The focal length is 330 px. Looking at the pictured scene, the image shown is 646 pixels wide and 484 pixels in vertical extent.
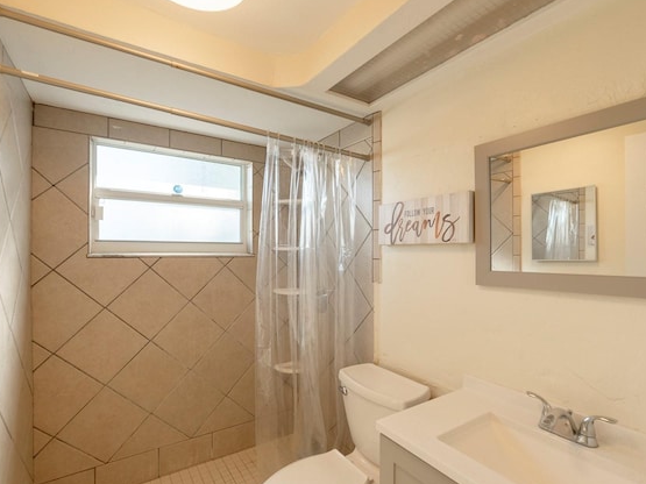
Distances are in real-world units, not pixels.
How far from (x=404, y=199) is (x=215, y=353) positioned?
1530 mm

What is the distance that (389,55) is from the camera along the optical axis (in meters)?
1.30

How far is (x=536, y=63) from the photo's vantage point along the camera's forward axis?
1.10m

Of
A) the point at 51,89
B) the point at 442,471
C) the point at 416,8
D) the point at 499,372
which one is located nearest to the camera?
the point at 442,471

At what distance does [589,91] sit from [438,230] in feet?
2.19

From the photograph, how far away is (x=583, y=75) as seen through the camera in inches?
38.7

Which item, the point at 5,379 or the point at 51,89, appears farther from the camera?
the point at 51,89

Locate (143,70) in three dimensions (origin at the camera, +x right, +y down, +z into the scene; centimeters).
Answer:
(-73, -70, 139)

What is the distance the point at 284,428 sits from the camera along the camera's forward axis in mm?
1719

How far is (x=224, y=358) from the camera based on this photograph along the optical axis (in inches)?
86.5

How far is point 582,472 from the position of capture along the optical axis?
2.82 feet

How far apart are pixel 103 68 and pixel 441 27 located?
1.32 meters

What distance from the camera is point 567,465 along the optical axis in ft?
2.92

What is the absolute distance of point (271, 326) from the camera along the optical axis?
169 cm

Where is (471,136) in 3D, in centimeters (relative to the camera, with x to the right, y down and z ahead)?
(60, -42, 130)

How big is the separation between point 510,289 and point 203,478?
2007 millimetres

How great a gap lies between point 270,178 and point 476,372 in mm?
1244

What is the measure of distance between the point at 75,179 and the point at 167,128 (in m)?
0.56

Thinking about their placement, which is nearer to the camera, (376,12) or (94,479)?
(376,12)

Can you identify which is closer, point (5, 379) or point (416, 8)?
point (416, 8)

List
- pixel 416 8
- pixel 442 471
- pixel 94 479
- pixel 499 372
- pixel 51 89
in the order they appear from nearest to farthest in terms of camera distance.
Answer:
1. pixel 442 471
2. pixel 416 8
3. pixel 499 372
4. pixel 51 89
5. pixel 94 479

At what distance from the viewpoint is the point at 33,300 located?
1.71 metres

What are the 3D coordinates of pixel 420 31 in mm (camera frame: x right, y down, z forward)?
(348, -744, 1154)
